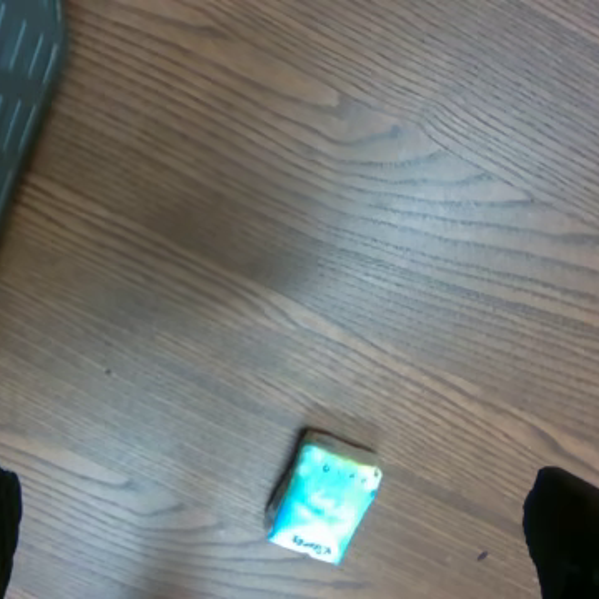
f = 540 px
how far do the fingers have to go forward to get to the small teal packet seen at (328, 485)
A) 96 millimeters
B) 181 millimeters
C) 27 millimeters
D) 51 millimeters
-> B)
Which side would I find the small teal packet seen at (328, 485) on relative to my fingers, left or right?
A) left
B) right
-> B)
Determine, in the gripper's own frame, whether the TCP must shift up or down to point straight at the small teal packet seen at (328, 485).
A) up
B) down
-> B)
